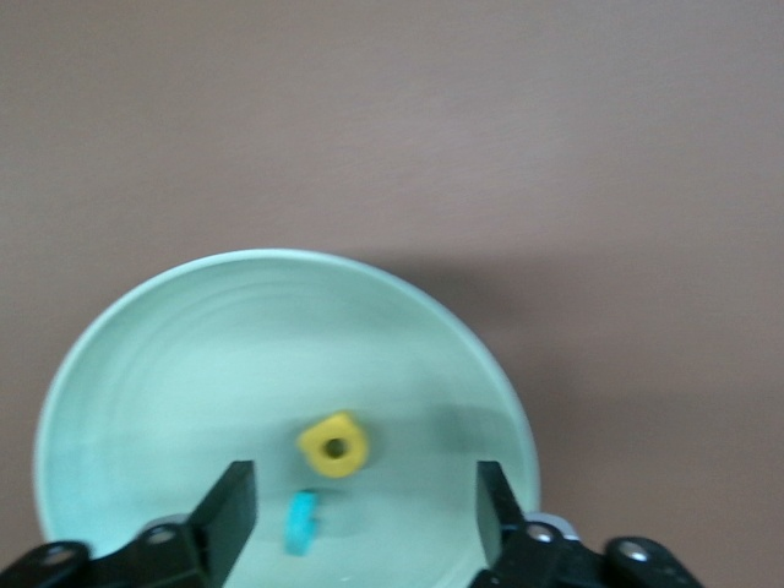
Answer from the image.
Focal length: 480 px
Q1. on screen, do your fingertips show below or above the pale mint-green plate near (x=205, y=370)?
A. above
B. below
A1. B. below

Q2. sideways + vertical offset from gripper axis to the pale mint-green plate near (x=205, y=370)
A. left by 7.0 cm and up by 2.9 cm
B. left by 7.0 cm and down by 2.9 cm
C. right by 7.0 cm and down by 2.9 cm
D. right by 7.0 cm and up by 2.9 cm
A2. A. left by 7.0 cm and up by 2.9 cm

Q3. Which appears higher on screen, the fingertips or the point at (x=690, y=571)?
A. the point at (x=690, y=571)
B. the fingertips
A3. B. the fingertips

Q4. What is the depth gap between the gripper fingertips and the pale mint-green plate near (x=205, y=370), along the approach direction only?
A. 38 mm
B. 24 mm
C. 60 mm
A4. A. 38 mm

